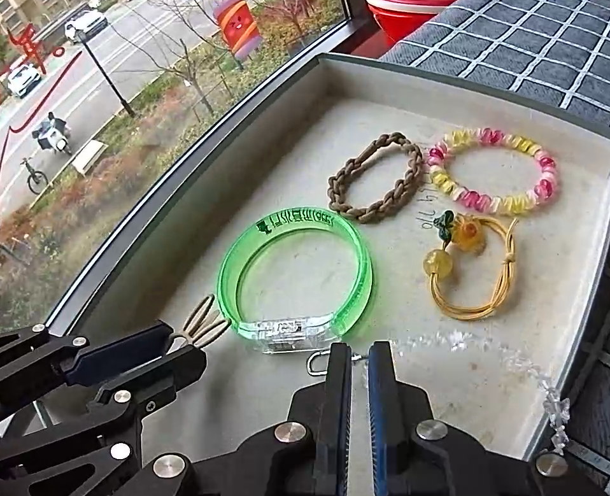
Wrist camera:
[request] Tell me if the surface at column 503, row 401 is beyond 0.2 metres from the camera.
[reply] No
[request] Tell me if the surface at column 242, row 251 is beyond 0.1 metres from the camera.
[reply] Yes
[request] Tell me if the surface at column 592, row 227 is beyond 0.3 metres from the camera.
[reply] No
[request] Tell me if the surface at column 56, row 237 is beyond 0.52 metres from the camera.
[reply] Yes
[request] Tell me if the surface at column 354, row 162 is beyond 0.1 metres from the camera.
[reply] Yes
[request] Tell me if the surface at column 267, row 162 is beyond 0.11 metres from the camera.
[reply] Yes
